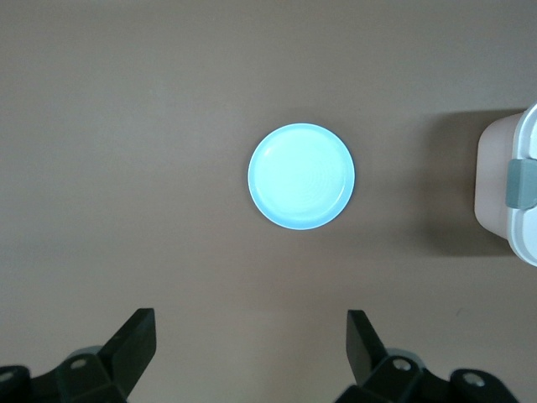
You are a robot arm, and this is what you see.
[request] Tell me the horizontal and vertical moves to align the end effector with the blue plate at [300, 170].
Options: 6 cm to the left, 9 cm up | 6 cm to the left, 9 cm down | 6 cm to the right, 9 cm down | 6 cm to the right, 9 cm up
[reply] 6 cm to the right, 9 cm up
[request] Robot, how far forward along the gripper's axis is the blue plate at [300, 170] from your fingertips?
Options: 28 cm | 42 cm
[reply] 42 cm
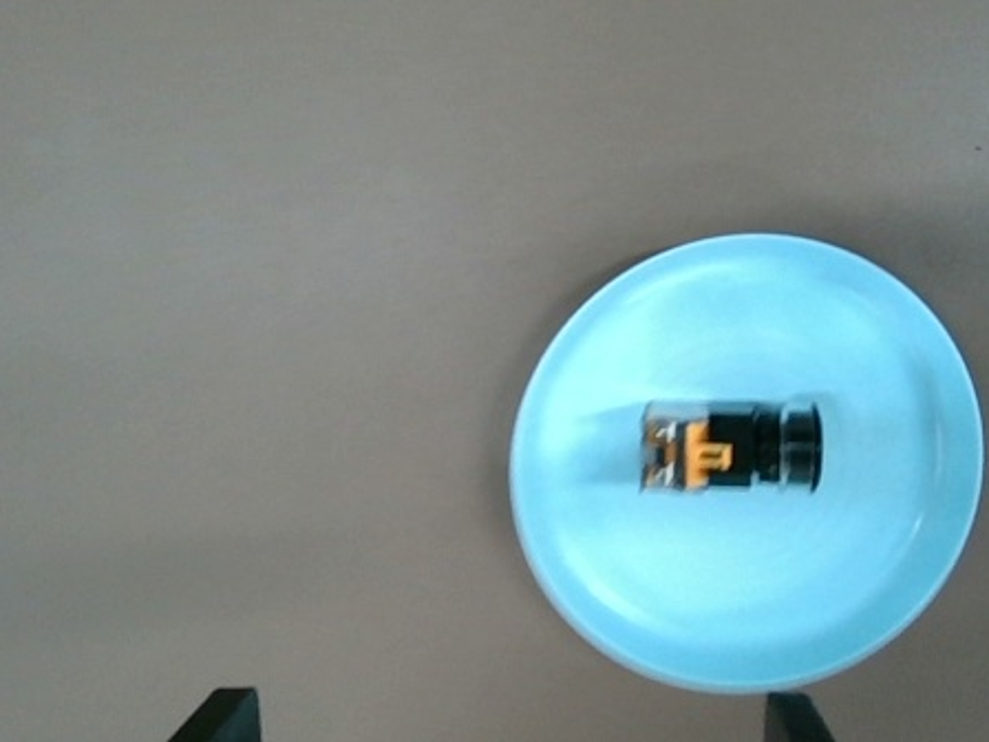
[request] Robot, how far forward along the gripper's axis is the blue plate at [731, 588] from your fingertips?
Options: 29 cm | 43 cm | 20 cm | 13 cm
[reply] 20 cm
